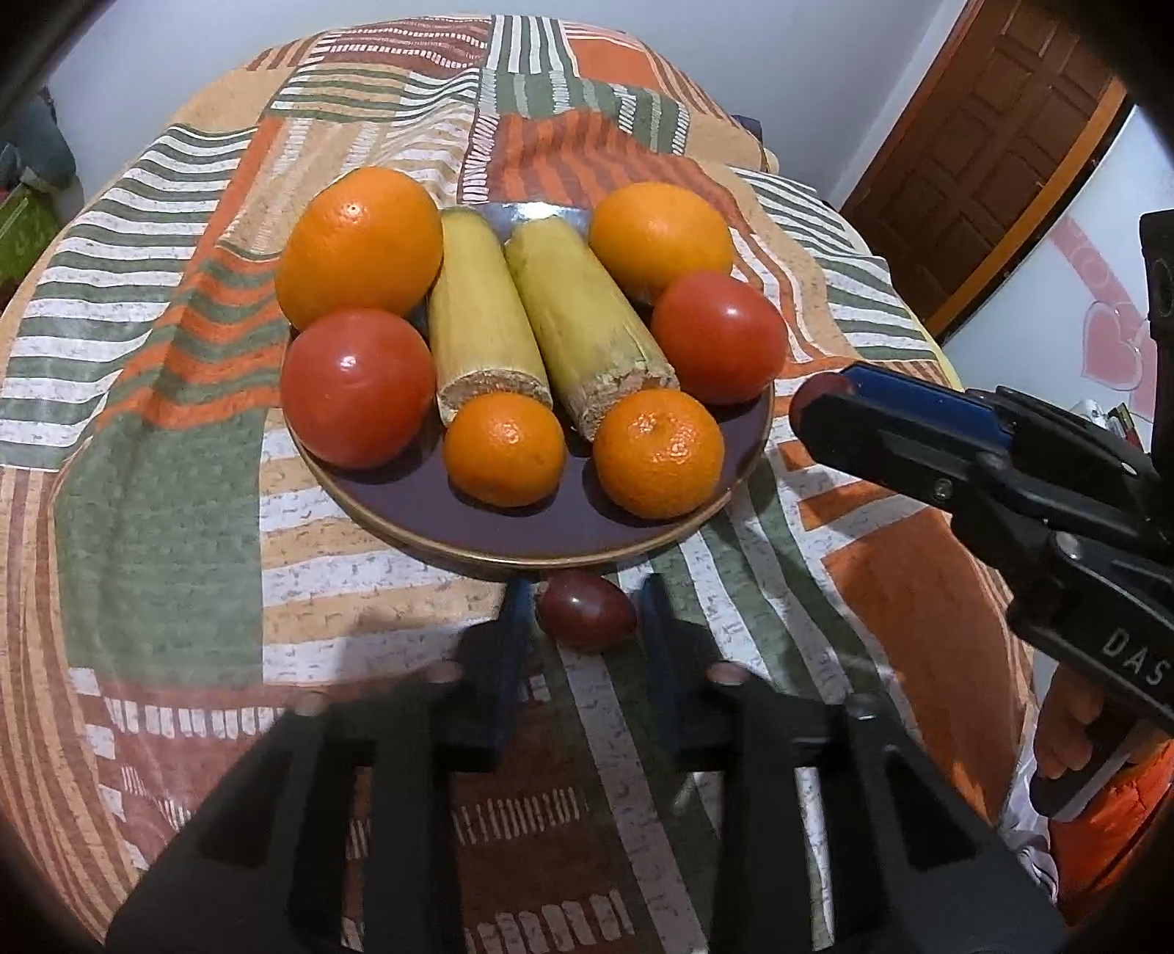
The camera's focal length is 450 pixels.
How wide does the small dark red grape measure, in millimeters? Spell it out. Twenty-six millimetres.
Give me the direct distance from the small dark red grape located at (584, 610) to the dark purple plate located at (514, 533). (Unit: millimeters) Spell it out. Twenty-nine millimetres.
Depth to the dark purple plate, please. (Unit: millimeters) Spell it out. One hundred twenty-one millimetres.
